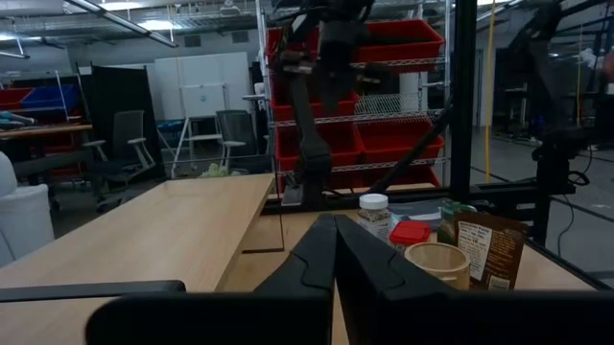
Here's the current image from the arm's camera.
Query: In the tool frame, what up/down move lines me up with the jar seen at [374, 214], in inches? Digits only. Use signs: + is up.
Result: -6.5
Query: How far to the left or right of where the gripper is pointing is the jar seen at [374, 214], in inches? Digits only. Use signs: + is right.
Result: 3.5
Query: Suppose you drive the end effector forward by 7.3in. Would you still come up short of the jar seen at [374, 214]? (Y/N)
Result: Y.
